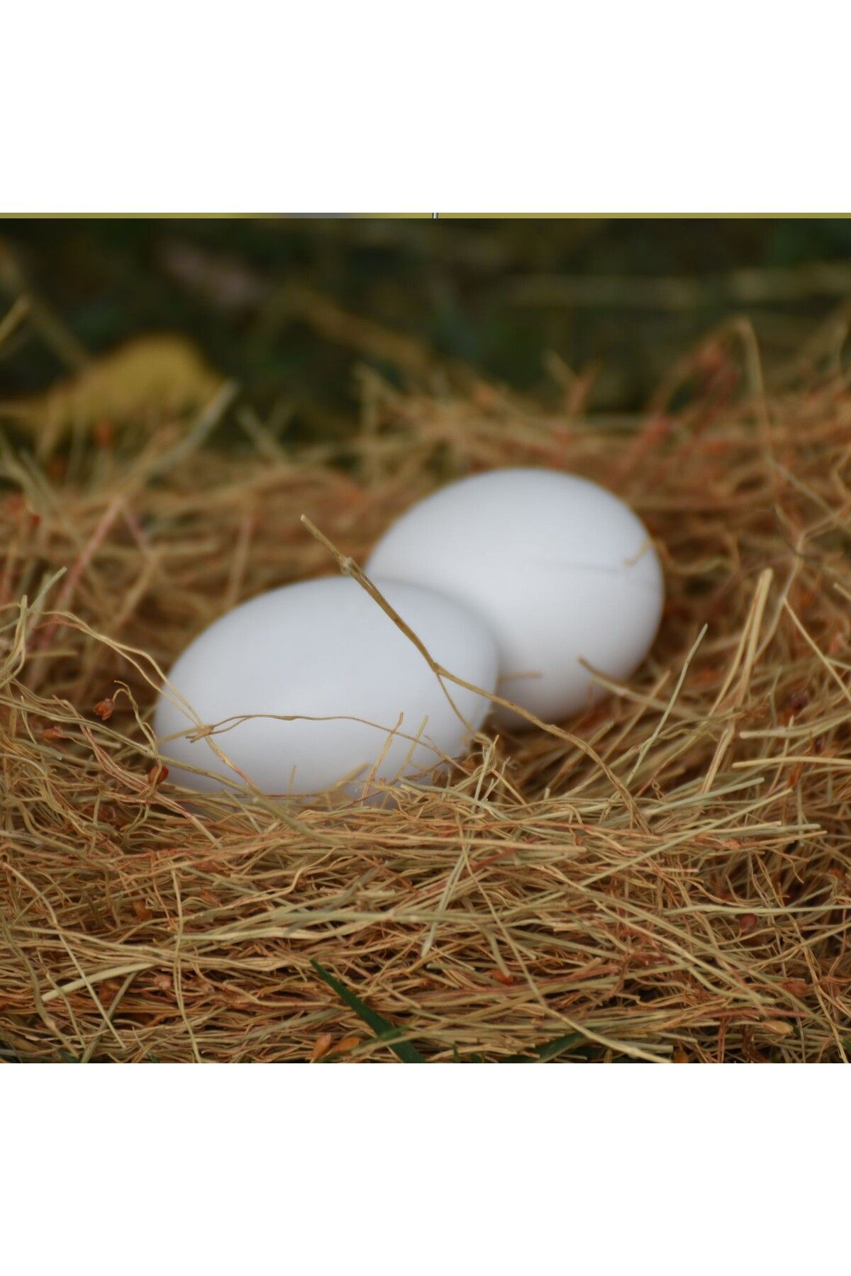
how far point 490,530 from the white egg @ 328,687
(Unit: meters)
Around 0.052 m, point to point.
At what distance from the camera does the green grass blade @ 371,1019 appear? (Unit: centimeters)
Close to 28.0 cm.
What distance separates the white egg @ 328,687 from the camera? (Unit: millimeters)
Approximately 312 mm.
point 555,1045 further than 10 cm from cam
Yep
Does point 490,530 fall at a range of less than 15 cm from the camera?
Nope
